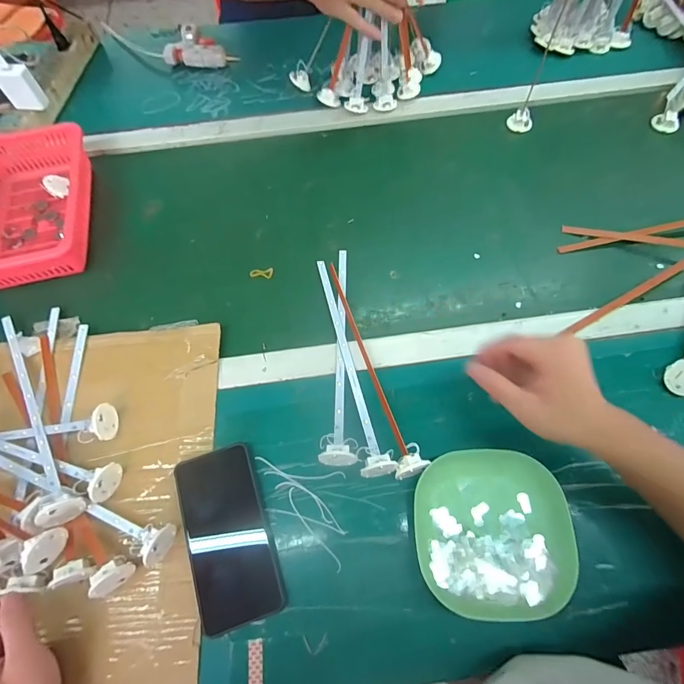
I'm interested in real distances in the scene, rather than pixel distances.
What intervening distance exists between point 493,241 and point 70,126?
2.115ft

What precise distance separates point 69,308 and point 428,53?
715 millimetres

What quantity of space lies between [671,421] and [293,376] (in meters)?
0.424

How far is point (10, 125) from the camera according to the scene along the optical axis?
636 mm

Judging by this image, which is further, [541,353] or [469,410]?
[469,410]

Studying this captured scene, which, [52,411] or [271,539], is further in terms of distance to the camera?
[52,411]

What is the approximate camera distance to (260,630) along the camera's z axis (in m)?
0.347

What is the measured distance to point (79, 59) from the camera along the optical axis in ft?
2.486

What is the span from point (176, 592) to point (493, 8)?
1.108 metres

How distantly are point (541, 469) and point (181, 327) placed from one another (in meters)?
0.443

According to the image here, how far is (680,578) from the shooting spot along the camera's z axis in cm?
32.1

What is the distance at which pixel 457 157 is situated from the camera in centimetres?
61.3

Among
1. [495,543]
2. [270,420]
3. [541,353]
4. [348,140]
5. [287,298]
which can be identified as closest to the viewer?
[541,353]

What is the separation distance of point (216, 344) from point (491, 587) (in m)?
0.392

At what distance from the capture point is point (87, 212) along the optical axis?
57.7cm

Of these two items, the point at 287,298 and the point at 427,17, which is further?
the point at 427,17

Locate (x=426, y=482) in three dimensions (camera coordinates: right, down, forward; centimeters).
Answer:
(8.4, 14.1, 37.2)

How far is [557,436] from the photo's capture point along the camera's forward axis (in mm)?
311

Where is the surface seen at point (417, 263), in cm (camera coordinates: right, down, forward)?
(10.5, -10.6, 53.0)

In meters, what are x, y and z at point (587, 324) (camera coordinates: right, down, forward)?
(0.299, -0.020, 0.461)

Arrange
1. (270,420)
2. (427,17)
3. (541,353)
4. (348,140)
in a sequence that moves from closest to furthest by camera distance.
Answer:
(541,353) < (270,420) < (348,140) < (427,17)

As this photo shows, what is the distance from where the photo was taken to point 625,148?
2.039ft

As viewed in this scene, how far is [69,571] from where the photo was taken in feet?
1.143
